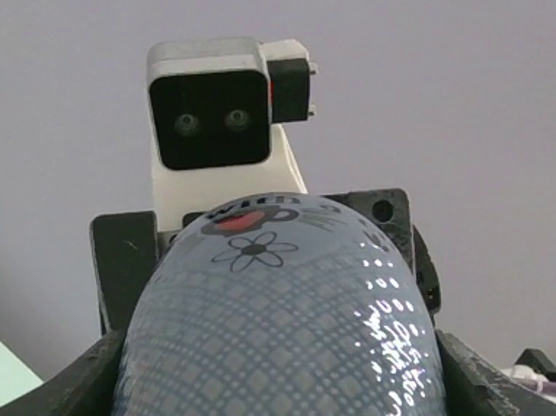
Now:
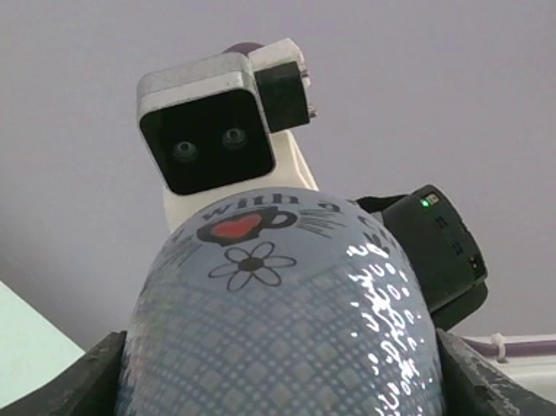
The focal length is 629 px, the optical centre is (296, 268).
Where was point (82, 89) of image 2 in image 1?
[33, 85]
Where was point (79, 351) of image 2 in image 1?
[7, 353]
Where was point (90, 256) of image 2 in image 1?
[29, 257]
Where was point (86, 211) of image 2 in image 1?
[28, 210]
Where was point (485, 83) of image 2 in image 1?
[439, 117]
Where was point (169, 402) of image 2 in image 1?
moved
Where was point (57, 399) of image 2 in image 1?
on the gripper
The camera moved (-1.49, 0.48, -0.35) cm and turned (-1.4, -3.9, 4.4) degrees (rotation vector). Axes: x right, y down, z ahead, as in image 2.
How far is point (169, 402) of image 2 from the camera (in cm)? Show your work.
Same point in image 1: it moved, so can't triangulate
Depth by eye ≈ 9.4 cm
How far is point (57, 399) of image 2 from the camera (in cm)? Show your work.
Same point in image 1: it moves with the camera, so can't triangulate
Depth by eye ≈ 10.0 cm
